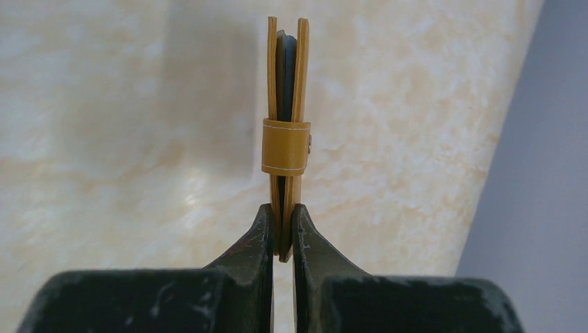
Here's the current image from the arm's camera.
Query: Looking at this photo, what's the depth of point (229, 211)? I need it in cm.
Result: 23.4 cm
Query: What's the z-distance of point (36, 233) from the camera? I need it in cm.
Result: 17.3 cm
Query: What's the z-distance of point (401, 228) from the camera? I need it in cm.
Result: 35.4 cm
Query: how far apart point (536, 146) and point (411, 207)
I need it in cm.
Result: 23.2 cm
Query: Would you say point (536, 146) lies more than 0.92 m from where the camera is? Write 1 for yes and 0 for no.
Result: 0
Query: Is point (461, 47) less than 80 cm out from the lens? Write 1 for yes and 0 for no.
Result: 1
